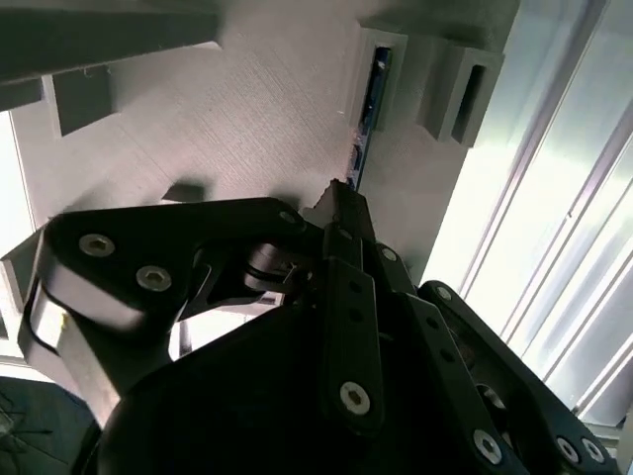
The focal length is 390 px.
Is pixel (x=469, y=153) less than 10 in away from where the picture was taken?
Yes
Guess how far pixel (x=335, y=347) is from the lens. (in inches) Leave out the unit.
2.9
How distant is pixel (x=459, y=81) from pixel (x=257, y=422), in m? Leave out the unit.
0.132
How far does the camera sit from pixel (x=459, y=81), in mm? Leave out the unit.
142
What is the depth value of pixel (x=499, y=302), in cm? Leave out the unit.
22.9
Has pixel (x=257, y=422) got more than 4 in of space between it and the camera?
No
